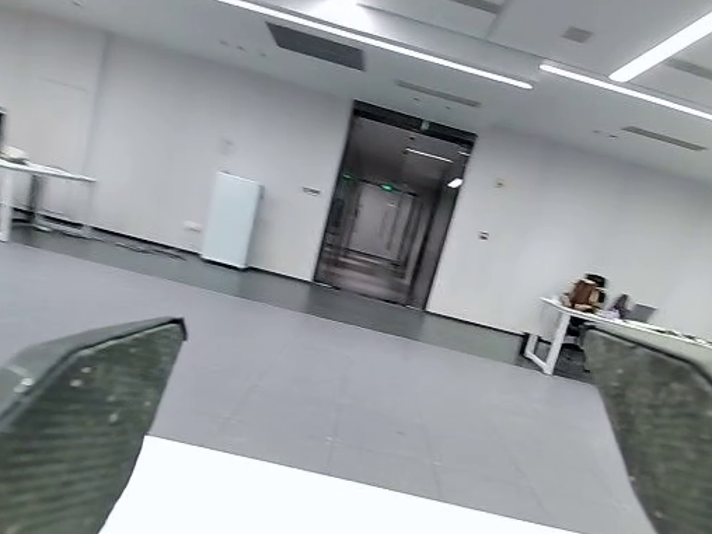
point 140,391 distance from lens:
0.08m.
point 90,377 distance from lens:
0.07m.
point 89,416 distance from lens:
0.07m.
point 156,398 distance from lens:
0.09m.
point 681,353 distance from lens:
0.06m.
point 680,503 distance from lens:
0.06m.
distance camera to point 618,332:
0.08m.
